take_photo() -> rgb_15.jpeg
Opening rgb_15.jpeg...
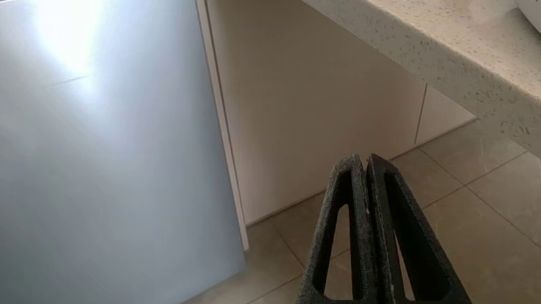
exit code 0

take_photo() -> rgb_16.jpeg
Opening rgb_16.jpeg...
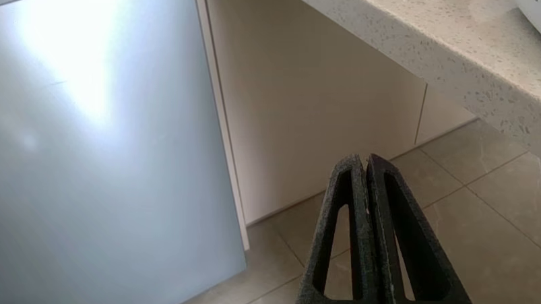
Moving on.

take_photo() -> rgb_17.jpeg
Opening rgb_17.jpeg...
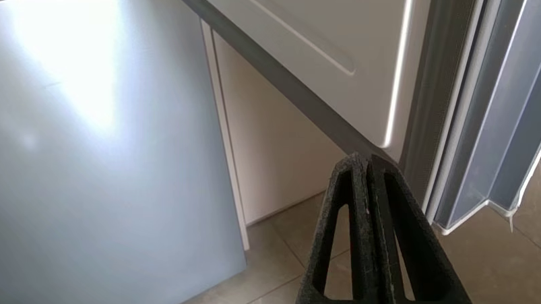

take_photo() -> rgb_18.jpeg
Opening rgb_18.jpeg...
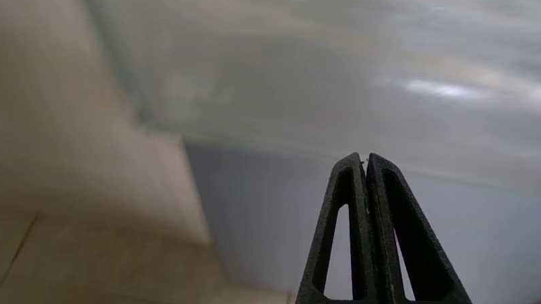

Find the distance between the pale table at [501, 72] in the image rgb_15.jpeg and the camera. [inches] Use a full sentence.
The camera sees the pale table at [501, 72] in the image rgb_15.jpeg at a depth of 11.7in.
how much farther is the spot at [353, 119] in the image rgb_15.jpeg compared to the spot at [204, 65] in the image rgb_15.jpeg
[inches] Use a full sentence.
The front-to-back separation from the spot at [204, 65] in the image rgb_15.jpeg back to the spot at [353, 119] in the image rgb_15.jpeg is 14.0in.
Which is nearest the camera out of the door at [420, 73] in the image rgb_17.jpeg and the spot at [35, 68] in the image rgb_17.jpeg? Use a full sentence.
Between the door at [420, 73] in the image rgb_17.jpeg and the spot at [35, 68] in the image rgb_17.jpeg, the lens is nearest to the door at [420, 73] in the image rgb_17.jpeg.
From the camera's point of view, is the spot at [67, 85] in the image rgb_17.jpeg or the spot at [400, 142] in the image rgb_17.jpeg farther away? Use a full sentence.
When the spot at [400, 142] in the image rgb_17.jpeg and the spot at [67, 85] in the image rgb_17.jpeg are compared by camera distance, the farther is the spot at [67, 85] in the image rgb_17.jpeg.
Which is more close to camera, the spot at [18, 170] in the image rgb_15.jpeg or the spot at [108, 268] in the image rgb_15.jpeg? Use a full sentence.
Weighing the spot at [18, 170] in the image rgb_15.jpeg against the spot at [108, 268] in the image rgb_15.jpeg for camera distance, the nearer is the spot at [18, 170] in the image rgb_15.jpeg.
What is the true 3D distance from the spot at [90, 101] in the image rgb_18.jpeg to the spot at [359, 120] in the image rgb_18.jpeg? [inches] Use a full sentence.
As the crow flies, the spot at [90, 101] in the image rgb_18.jpeg to the spot at [359, 120] in the image rgb_18.jpeg is 15.3in.
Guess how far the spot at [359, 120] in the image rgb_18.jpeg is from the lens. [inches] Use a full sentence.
The spot at [359, 120] in the image rgb_18.jpeg has a depth from the camera of 16.3in.
